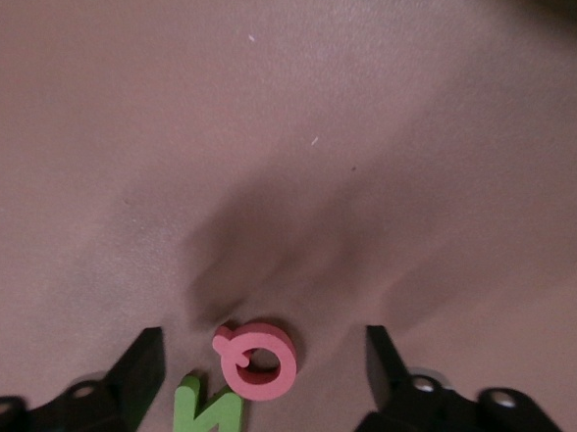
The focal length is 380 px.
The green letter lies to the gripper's left.
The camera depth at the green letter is 17 cm.
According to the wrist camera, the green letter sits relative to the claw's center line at 3 cm down.
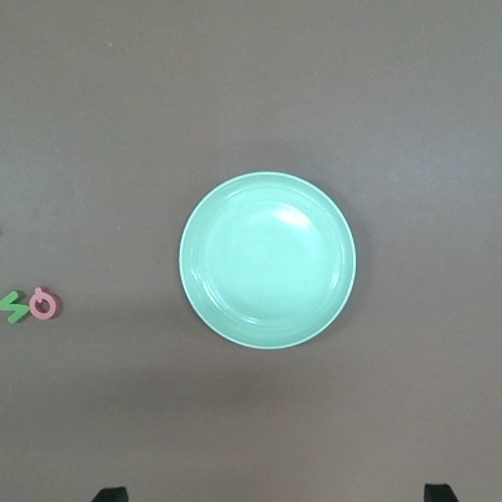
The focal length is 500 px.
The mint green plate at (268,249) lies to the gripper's left.
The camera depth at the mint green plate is 58 cm.
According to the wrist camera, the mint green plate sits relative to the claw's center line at 8 cm up.
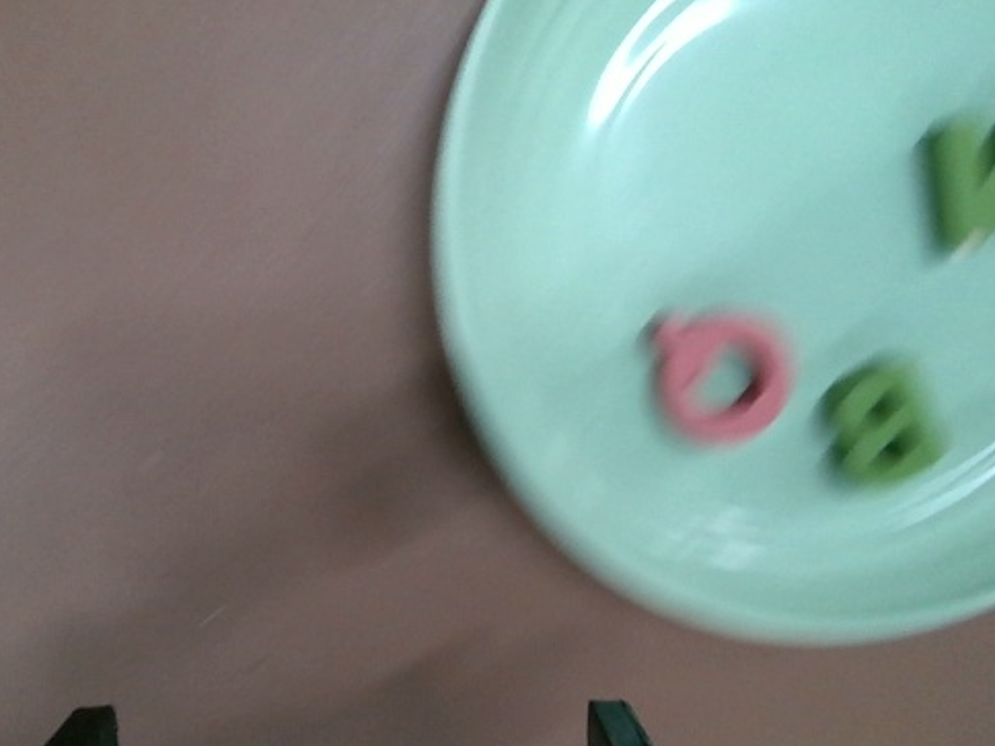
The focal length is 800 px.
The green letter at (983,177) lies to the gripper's right.
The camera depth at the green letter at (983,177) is 19 cm.
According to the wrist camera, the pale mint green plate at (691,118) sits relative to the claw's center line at 13 cm up.
